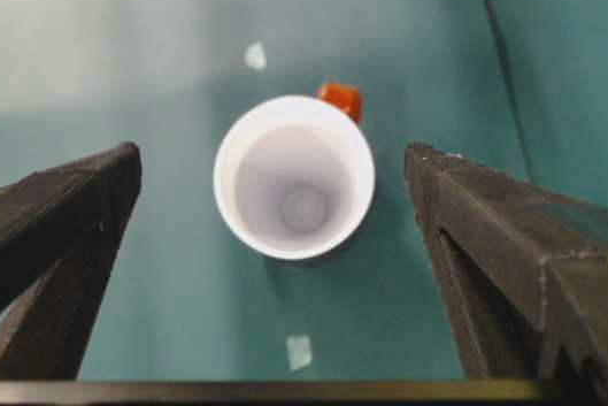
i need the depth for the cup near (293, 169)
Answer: about 16.1 inches
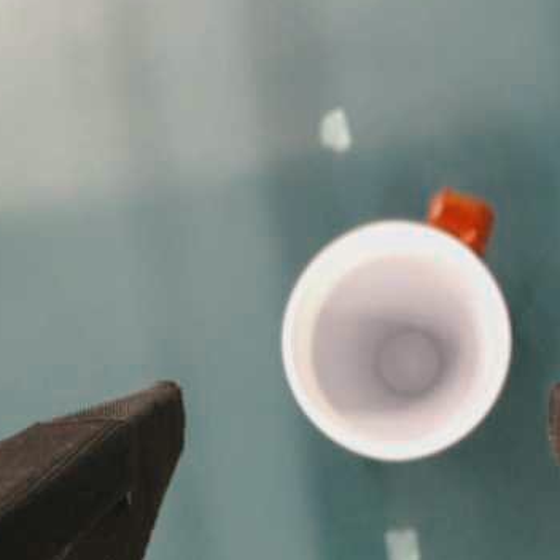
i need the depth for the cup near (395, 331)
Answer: about 16.3 inches
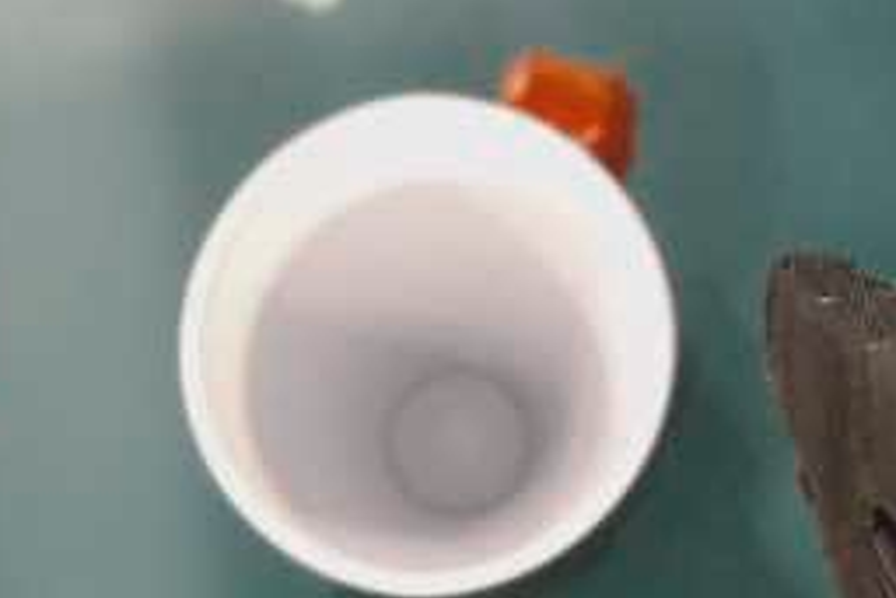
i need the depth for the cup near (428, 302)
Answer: about 15.7 inches
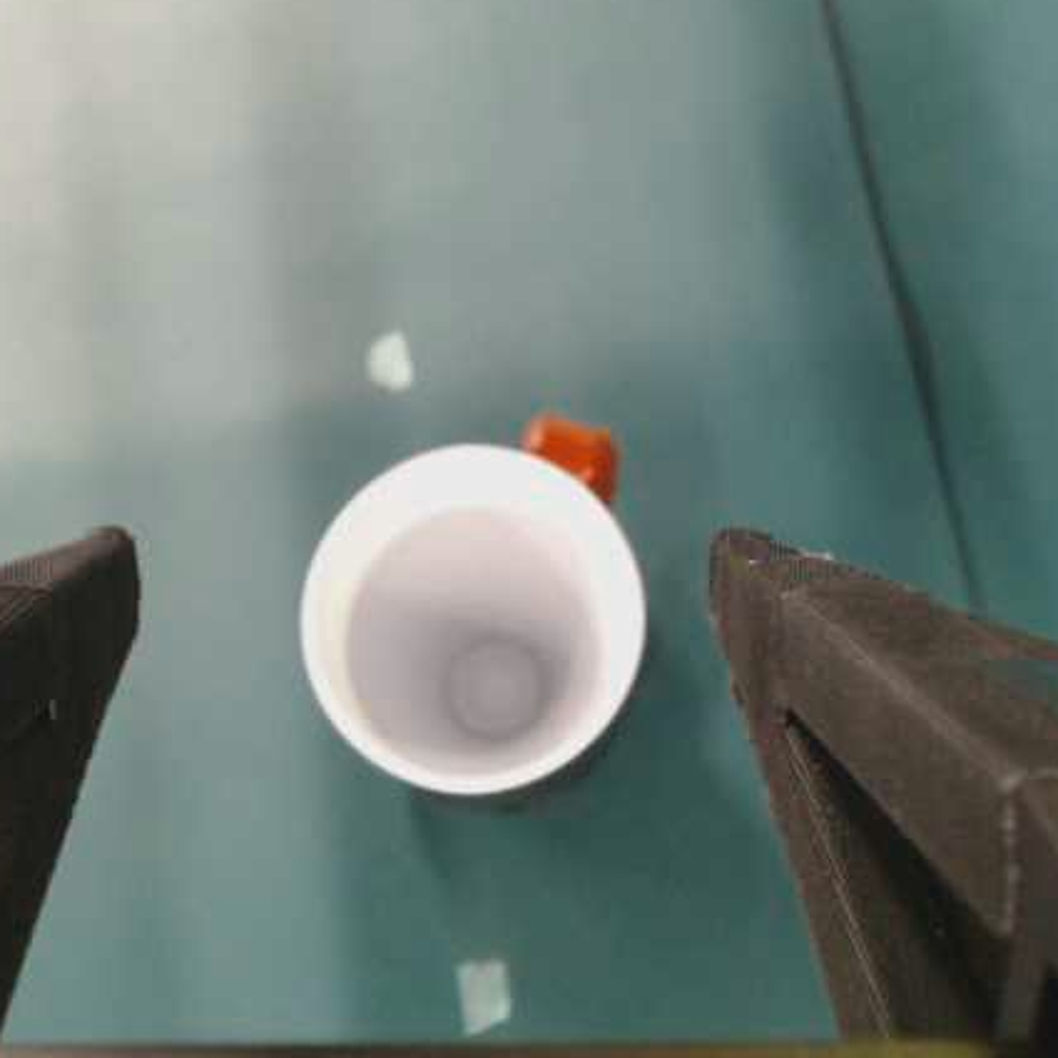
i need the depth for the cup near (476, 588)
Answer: about 16.1 inches
